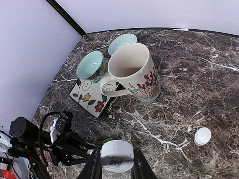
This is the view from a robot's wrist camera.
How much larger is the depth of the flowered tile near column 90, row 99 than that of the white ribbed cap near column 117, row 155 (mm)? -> around 365 mm
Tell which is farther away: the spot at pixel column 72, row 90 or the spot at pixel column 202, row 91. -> the spot at pixel column 72, row 90
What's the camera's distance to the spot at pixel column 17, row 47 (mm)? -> around 516 mm
